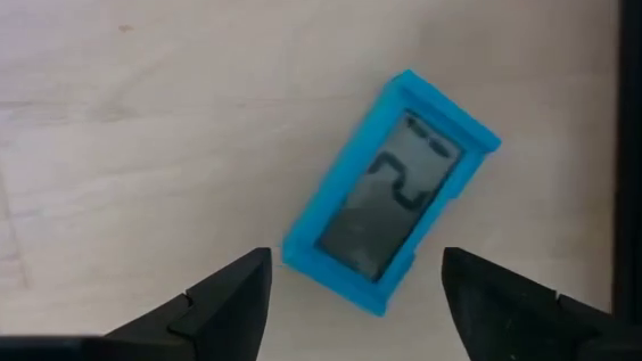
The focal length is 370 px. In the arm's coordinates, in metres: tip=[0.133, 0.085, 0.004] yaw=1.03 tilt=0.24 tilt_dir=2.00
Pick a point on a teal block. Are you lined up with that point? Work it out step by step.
Teal block: at (391, 188)
Where the gripper would land: (354, 257)
Error right in the picture ≈ 0.012 m
Error up in the picture ≈ 0.021 m
Picture right, in the arm's axes = (cos(yaw), sin(yaw)) = (cos(1.03), sin(1.03)) = (0.515, 0.857)
Picture up, in the arm's axes = (-sin(yaw), cos(yaw)) = (-0.857, 0.515)
Move = error right · picture right + error up · picture up = 0.012 · (0.515, 0.857) + 0.021 · (-0.857, 0.515) = (-0.012, 0.021) m
Goal = tip + move = (0.133, 0.085) + (-0.012, 0.021) = (0.121, 0.106) m
Distance to move = √((-0.012)² + 0.021²) = 0.024 m
Lined up (within 0.02 m)? 0.024 ≥ 0.02, so no
